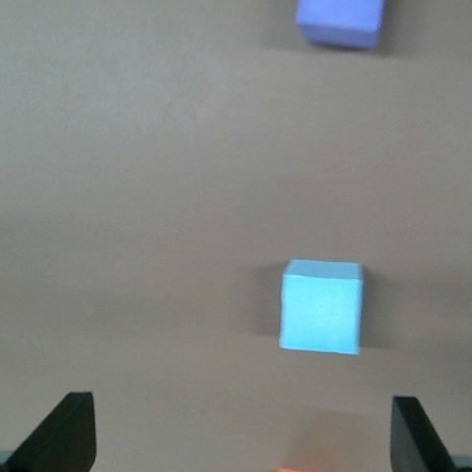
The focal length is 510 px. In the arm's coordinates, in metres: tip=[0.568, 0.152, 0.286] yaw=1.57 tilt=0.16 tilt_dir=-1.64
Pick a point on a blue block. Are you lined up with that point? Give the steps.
Blue block: pixel (322, 290)
Going straight down, the gripper lands at: (317, 256)
Offset right in the picture ≈ 0.009 m
Offset up in the picture ≈ -0.017 m
Picture right, in the arm's axes = (cos(yaw), sin(yaw)) = (cos(1.57), sin(1.57)) = (0.001, 1.000)
Picture up, in the arm's axes = (-sin(yaw), cos(yaw)) = (-1.000, 0.001)
Move = offset right × picture right + offset up × picture up = 0.009 × (0.001, 1.000) + (-0.017) × (-1.000, 0.001) = (0.017, 0.009) m
Target = tip + move = (0.568, 0.152) + (0.017, 0.009) = (0.585, 0.161) m
Distance to move = √(0.017² + 0.009²) = 0.019 m
Lined up (within 0.02 m)? 0.019 < 0.02, so yes
